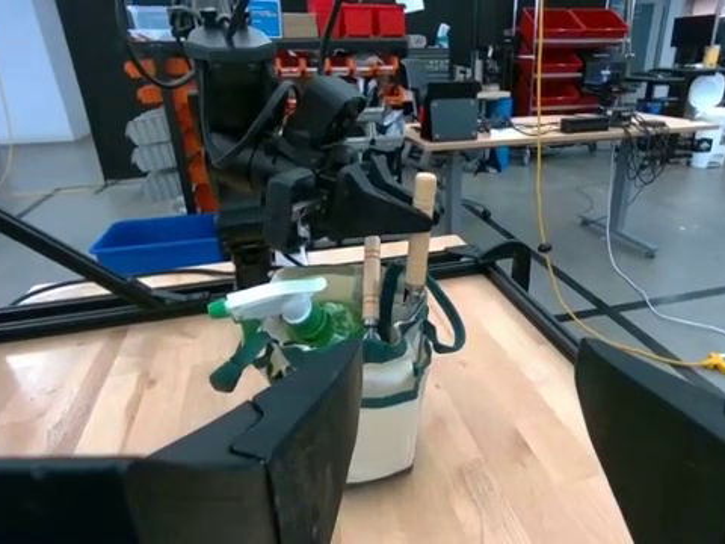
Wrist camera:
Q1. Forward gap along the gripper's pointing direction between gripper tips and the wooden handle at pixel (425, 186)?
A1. The wooden handle at pixel (425, 186): 28.4 cm.

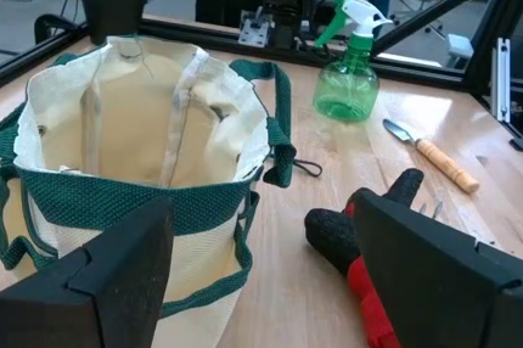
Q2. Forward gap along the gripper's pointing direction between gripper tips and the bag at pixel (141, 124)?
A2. The bag at pixel (141, 124): 20.5 cm.

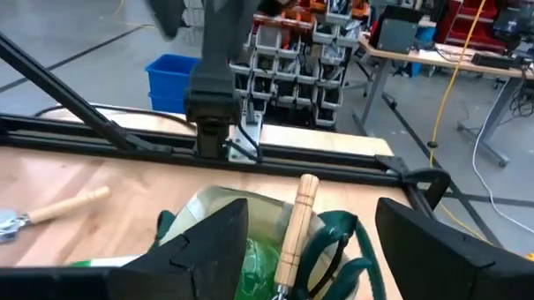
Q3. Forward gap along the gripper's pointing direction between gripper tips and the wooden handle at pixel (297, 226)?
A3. The wooden handle at pixel (297, 226): 10.7 cm.

